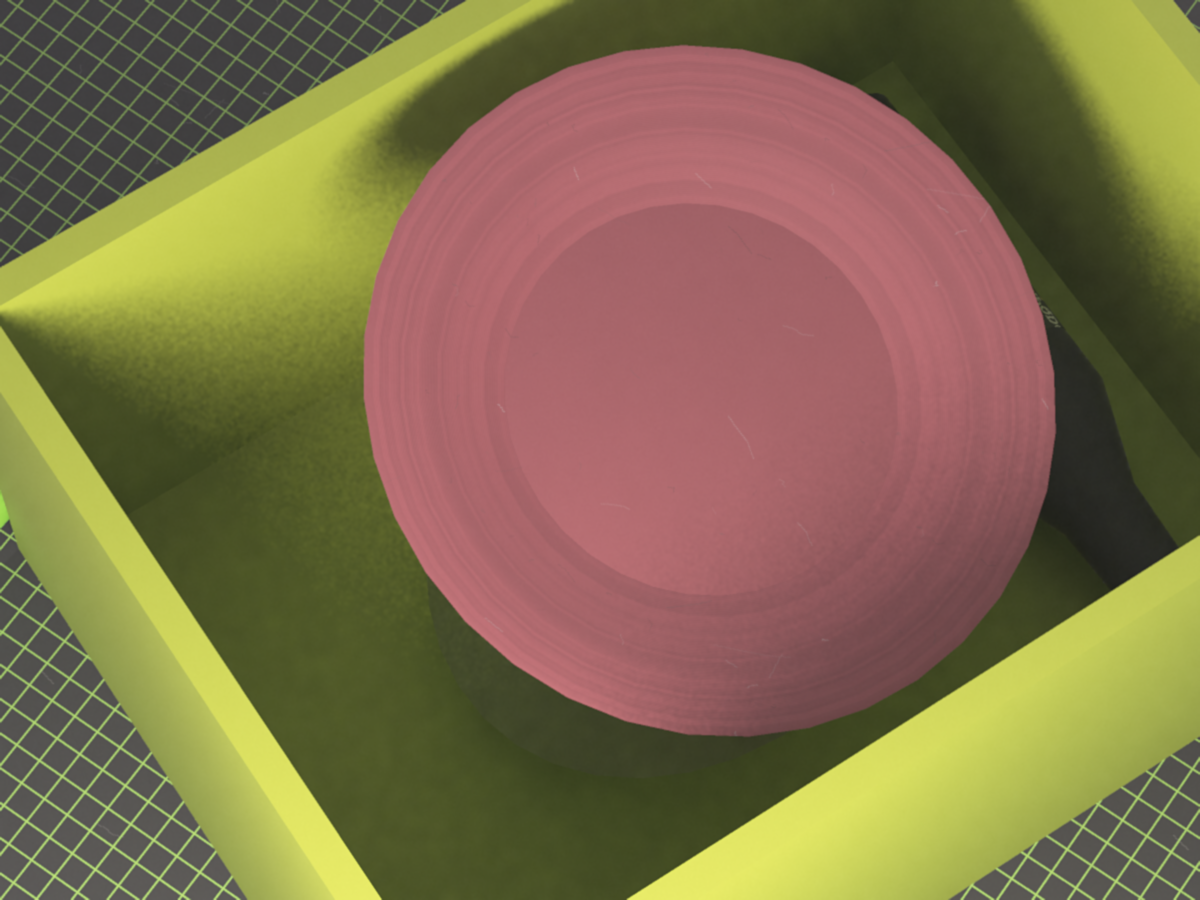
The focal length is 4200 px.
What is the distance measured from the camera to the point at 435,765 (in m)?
1.525

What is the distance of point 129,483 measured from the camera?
1.538 m

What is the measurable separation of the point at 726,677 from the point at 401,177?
22.1cm

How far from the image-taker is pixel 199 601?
1.549 meters

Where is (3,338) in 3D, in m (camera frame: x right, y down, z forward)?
(-0.192, -0.036, 1.351)

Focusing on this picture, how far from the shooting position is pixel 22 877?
151.0 cm

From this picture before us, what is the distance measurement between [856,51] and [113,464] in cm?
33.0

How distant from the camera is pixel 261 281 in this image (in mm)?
1460

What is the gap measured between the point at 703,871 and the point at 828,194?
0.841 ft

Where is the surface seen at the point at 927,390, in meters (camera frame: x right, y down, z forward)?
(0.110, -0.020, 1.411)

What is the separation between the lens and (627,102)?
4.600 ft

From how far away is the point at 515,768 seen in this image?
1525 mm

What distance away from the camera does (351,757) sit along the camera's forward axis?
152.6cm

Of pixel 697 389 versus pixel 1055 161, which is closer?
pixel 697 389

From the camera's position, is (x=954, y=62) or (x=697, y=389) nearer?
(x=697, y=389)

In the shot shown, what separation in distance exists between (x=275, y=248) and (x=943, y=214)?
0.229 m

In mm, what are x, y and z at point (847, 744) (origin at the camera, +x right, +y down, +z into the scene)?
(90, 107, 1531)

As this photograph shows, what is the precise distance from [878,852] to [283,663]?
0.268 m

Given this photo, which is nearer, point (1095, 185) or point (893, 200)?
point (893, 200)

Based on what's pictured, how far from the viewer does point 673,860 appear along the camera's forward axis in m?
1.513

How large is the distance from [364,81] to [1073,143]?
28.1cm
